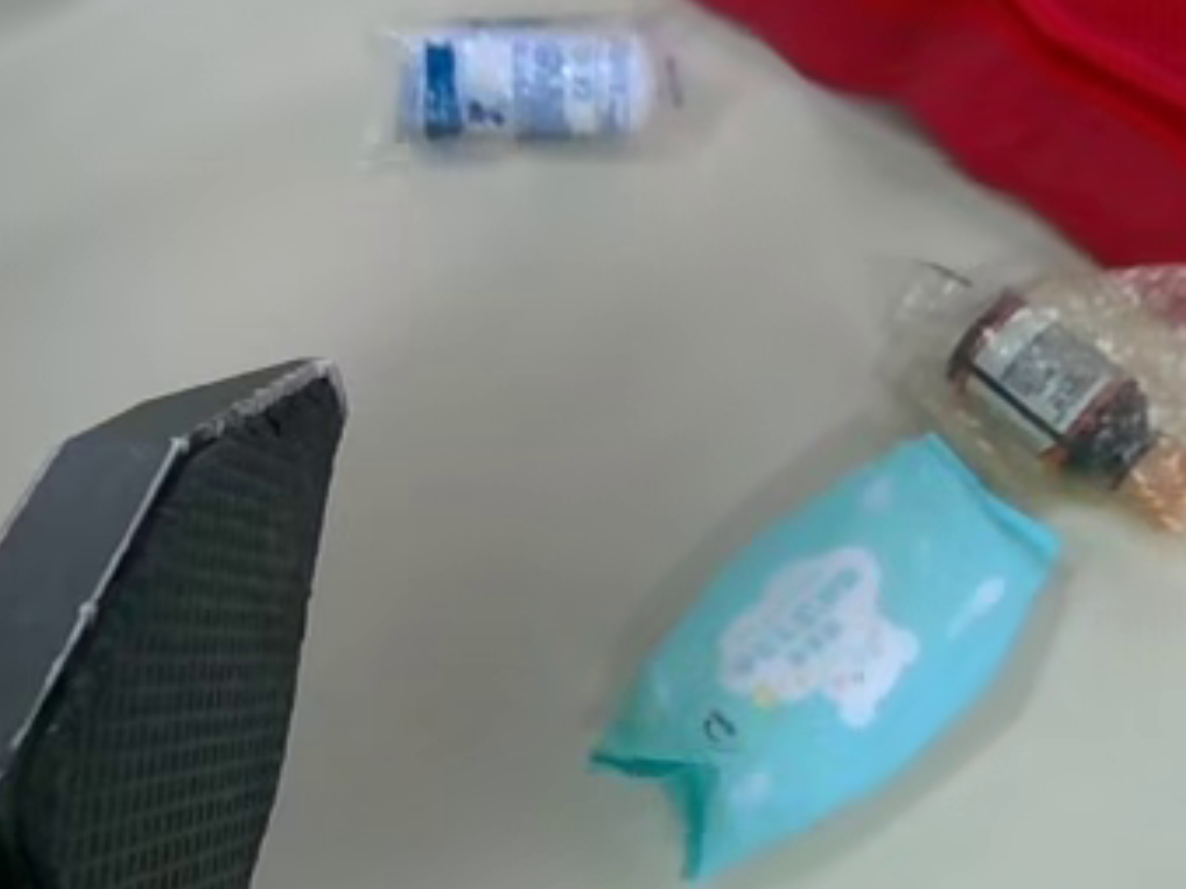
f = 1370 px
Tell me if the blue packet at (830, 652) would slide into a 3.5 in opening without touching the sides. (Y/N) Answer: Y.
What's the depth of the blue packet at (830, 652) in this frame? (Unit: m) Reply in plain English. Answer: The depth of the blue packet at (830, 652) is 0.261 m.
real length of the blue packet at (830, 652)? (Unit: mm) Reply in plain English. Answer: The maximum extent of the blue packet at (830, 652) is roughly 89 mm.
